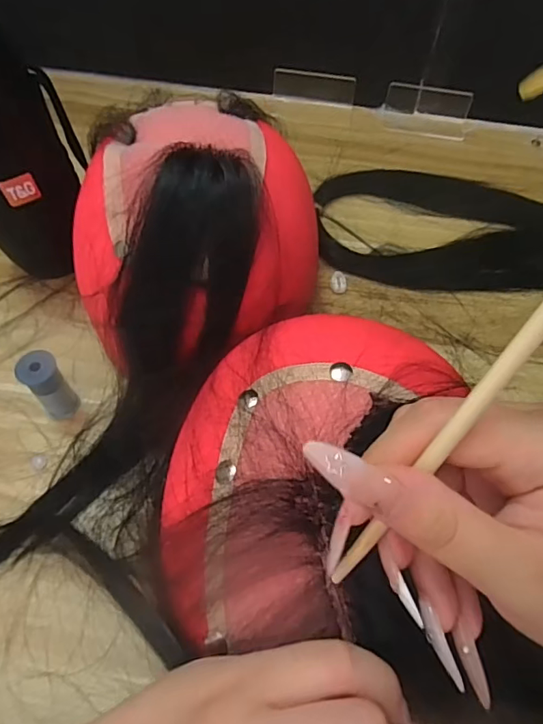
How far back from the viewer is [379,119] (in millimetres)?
493

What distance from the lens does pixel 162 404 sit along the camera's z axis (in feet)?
0.957

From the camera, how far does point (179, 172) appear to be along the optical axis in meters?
0.264

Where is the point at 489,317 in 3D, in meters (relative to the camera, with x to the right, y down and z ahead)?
(0.162, -0.034, 0.374)

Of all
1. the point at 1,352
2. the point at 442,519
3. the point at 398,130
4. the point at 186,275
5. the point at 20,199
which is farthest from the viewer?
the point at 398,130

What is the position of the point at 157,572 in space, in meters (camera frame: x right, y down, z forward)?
(-0.051, 0.094, 0.235)

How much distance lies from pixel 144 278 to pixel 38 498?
146 millimetres

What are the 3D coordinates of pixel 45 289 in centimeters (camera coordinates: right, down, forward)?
(-16.8, -5.5, 38.1)

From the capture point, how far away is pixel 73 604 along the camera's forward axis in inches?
11.01

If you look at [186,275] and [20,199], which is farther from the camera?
[20,199]

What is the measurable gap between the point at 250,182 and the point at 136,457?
16.7 cm

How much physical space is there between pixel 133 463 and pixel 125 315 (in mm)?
84

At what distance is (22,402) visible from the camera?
333mm

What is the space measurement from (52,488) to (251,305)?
16.0 cm

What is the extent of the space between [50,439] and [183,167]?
0.185 metres

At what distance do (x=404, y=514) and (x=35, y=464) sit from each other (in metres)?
0.248

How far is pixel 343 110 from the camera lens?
1.632 ft

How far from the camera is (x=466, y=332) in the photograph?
36.8 cm

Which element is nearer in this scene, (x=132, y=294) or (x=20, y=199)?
(x=132, y=294)

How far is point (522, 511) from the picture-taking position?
156 mm

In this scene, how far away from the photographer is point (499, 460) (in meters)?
0.150

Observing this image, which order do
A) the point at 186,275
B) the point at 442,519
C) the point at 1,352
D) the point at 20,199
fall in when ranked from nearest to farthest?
the point at 442,519
the point at 186,275
the point at 20,199
the point at 1,352

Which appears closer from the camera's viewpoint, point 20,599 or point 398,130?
point 20,599
